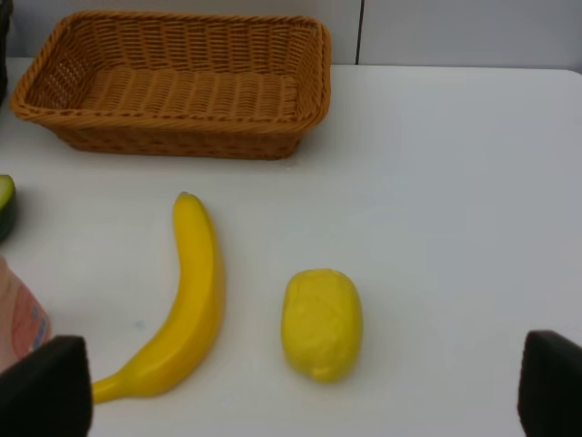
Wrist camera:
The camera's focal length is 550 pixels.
If the arm picks up the pink bottle seen at (25,325) and sets it down on the banana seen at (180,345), is its sideways motion in the image rightward? yes
Suppose the banana is dragged straight away from the pink bottle seen at (25,325). Which way does it move in the camera's view, left or right? right
